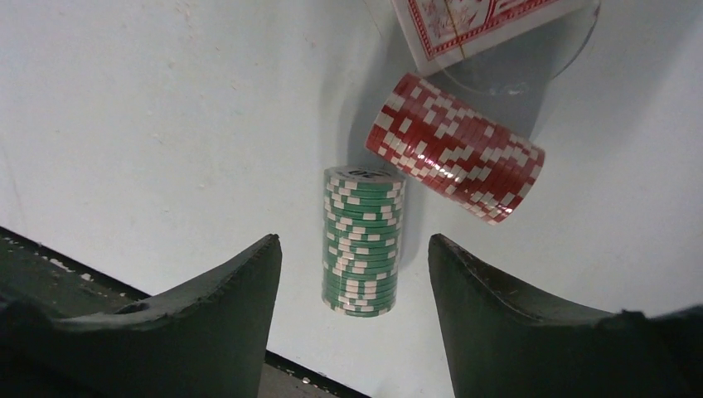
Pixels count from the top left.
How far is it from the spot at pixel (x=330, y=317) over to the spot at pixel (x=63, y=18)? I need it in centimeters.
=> 24.3
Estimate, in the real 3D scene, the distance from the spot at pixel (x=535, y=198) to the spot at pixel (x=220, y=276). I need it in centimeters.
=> 15.0
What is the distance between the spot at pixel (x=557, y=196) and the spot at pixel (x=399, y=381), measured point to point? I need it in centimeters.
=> 14.4
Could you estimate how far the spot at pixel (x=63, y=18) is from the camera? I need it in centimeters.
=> 21.3
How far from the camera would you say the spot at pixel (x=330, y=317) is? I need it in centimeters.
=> 22.2
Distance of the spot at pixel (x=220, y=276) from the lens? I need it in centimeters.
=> 9.9
